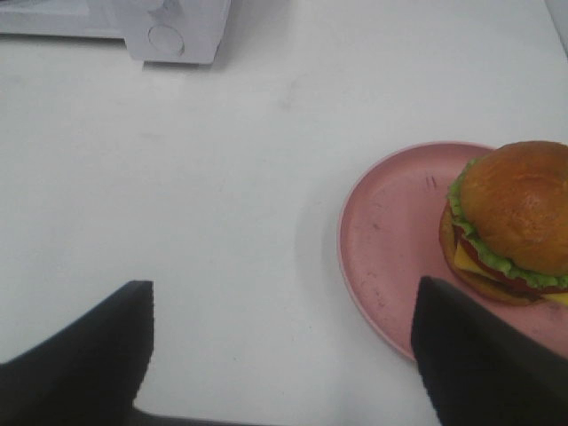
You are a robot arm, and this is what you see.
- What is the distance between the camera and point column 48, row 386? Report lengths in m.
- approximately 0.070 m
- Please tell me the depth of point column 28, row 261 as seen from the camera. Report lengths in m.
- approximately 0.382 m
- Which object lies further away from the lens, the round pink plate at column 390, row 240 or the burger at column 515, row 223?
- the round pink plate
- Which is the far one, point column 455, row 193 or point column 320, row 98?
- point column 320, row 98
